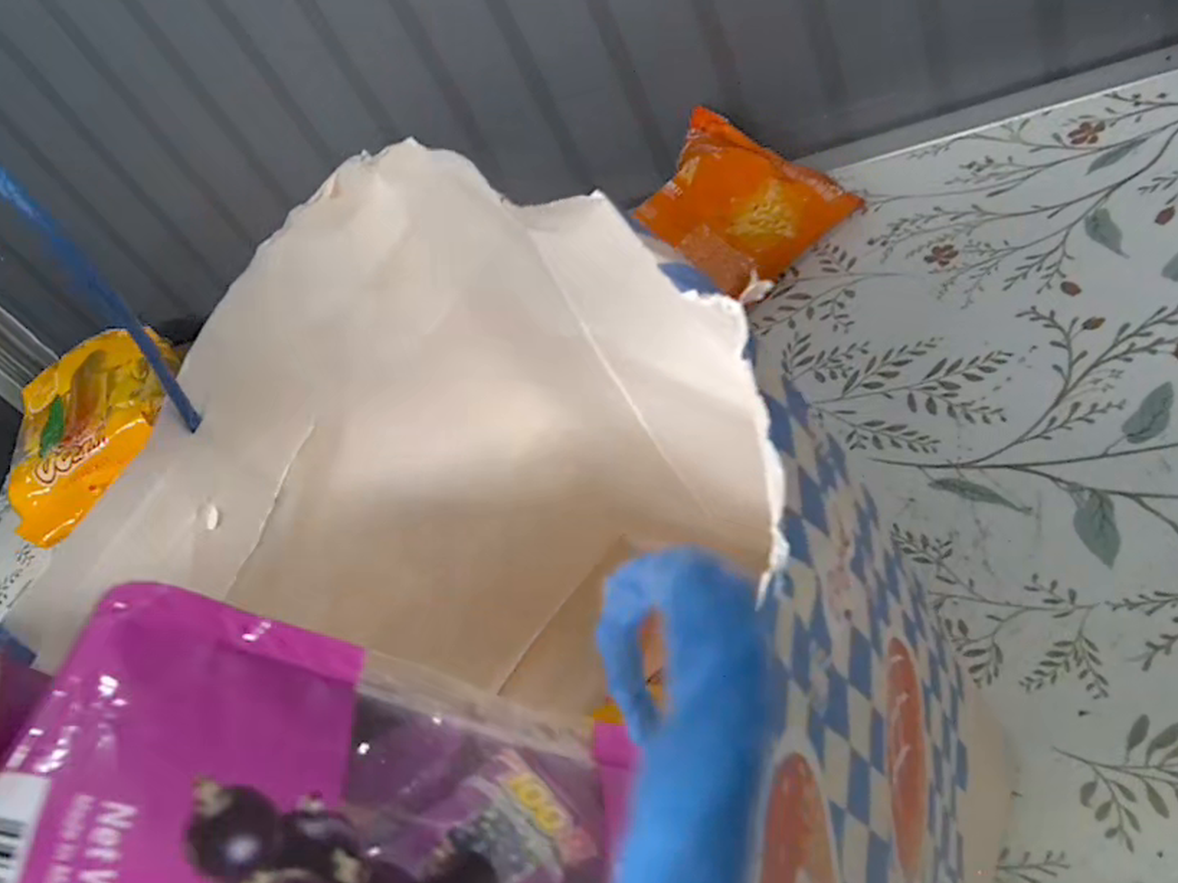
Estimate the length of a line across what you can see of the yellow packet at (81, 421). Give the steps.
Real span ≈ 14.7 cm
Endpoints: (10, 504), (140, 354)
Span in pixels = √((140 - 10)² + (504 - 354)²) = 198 px
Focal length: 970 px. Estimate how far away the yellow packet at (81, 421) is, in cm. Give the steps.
Depth = focal length · real span / span in pixels = 970 · 14.7 / 198 = 72.0 cm
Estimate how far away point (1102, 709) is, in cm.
36.2
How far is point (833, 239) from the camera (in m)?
0.55
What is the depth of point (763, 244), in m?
0.54
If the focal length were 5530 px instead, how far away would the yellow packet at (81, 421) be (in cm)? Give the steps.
Depth = focal length · real span / span in pixels = 5530 · 14.7 / 198 = 410.6 cm
